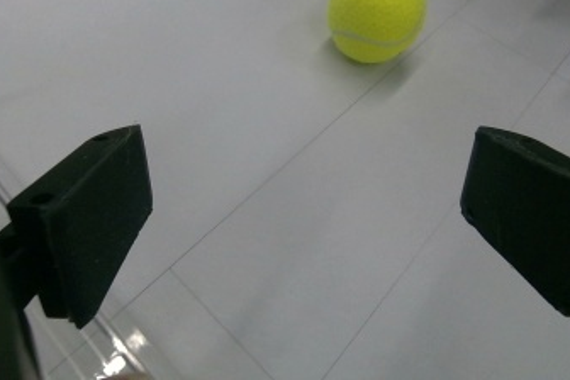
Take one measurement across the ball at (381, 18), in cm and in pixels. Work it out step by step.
Physical span ≈ 6.3 cm
Edge pixels: (328, 18), (424, 18)
Span in pixels = 424 - 328 = 96 px
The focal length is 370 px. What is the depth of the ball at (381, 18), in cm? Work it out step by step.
Depth = focal length · physical span / span in pixels = 370 · 6.3 / 96 = 24.3 cm
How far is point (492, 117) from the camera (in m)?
0.261
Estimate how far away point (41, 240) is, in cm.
6.4
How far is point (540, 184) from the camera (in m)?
0.073
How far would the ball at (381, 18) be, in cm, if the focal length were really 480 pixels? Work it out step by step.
Depth = focal length · physical span / span in pixels = 480 · 6.3 / 96 = 31.5 cm
